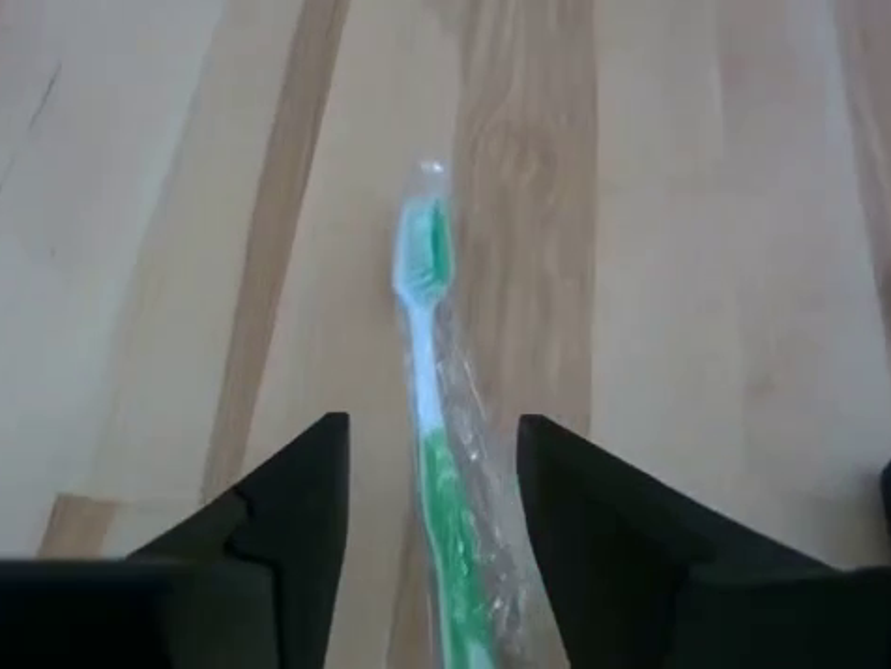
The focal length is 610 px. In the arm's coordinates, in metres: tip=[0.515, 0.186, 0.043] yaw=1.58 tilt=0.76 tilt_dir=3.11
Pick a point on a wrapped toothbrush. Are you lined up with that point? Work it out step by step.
Wrapped toothbrush: at (431, 396)
Going straight down, the gripper lands at: (410, 482)
Offset right in the picture ≈ 0.006 m
Offset up in the picture ≈ 0.022 m
Picture right, in the arm's axes = (cos(yaw), sin(yaw)) = (cos(1.58), sin(1.58)) = (-0.009, 1.000)
Picture up, in the arm's axes = (-sin(yaw), cos(yaw)) = (-1.000, -0.009)
Move = offset right × picture right + offset up × picture up = 0.006 × (-0.009, 1.000) + 0.022 × (-1.000, -0.009) = (-0.022, 0.006) m
New position = tip + move = (0.515, 0.186) + (-0.022, 0.006) = (0.493, 0.192) m
Distance to move = √((-0.022)² + 0.006²) = 0.023 m
Lined up (within 0.02 m)? 0.023 ≥ 0.02, so no
